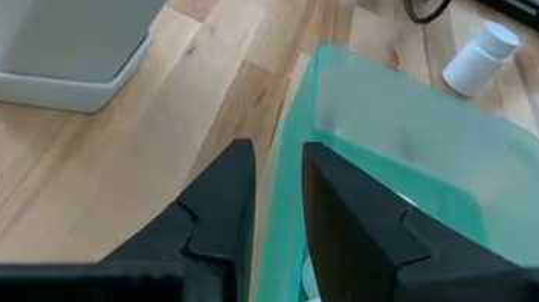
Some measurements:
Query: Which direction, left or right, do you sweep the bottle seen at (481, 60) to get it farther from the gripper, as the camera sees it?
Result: right
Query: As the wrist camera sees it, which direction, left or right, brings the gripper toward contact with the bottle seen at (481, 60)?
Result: right
